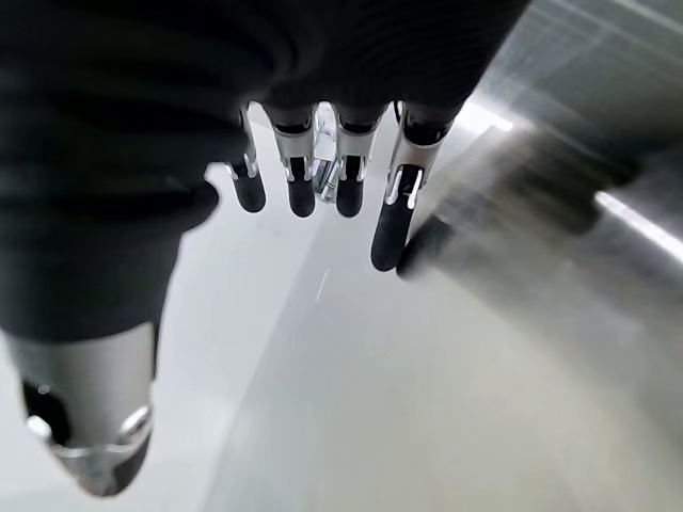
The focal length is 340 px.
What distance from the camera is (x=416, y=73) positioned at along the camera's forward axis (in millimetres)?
75

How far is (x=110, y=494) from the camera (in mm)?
77

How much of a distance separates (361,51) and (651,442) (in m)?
0.223

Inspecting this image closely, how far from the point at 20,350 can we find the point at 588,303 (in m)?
0.243

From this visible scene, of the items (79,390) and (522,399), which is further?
(522,399)

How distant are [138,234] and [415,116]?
9.0cm

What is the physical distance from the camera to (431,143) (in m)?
0.120

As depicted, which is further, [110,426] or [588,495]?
[588,495]

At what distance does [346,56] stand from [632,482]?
228 mm

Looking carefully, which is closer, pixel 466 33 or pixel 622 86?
pixel 466 33

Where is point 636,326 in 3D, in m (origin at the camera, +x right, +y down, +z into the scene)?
(0.167, 0.029, 0.180)

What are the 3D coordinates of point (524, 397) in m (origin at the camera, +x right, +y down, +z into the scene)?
(0.111, 0.070, 0.189)

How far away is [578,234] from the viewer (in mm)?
204

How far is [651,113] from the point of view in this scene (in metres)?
0.180

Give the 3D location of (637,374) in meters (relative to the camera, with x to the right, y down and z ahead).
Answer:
(0.162, 0.053, 0.174)

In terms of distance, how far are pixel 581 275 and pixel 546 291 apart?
0.020 metres

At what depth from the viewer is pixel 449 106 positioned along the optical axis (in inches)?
3.48

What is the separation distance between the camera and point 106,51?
0.043 m

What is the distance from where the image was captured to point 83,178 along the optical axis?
0.160ft

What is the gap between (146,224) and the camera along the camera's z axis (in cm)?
5.5

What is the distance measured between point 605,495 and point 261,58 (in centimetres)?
23.4
